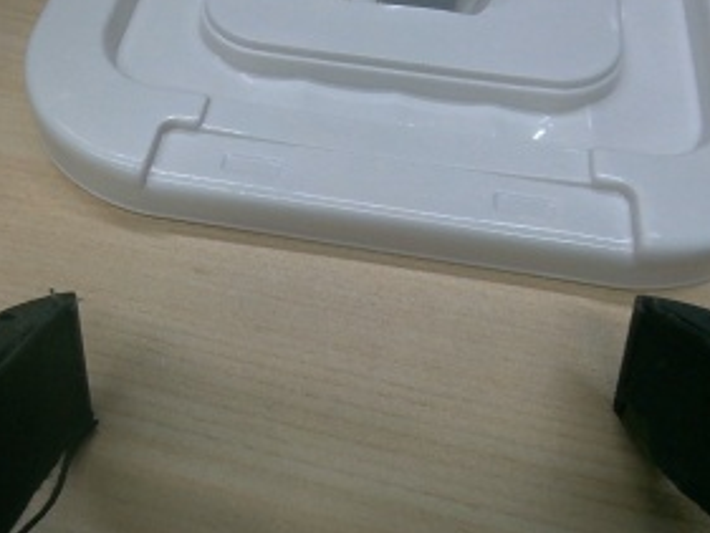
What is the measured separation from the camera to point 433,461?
0.306 ft

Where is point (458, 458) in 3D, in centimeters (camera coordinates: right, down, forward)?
(1.7, 3.2, 9.4)

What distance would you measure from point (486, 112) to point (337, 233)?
0.148 ft

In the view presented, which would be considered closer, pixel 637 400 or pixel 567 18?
pixel 637 400

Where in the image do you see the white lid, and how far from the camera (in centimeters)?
[425,162], 11.0 centimeters

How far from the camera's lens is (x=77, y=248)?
0.348 feet

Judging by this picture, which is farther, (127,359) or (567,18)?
(567,18)

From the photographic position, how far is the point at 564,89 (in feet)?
0.403

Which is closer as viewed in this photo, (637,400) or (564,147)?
(637,400)

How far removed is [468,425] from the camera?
0.317 ft

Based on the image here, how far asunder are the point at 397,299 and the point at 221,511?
0.049 m

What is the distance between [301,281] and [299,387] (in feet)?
0.069

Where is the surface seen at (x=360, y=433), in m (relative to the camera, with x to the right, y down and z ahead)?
(0.001, 0.029, 0.094)

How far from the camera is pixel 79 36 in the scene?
0.381 ft

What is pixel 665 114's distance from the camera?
0.417 feet

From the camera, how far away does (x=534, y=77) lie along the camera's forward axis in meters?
0.123

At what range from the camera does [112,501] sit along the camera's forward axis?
85mm

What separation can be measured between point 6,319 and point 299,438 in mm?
49
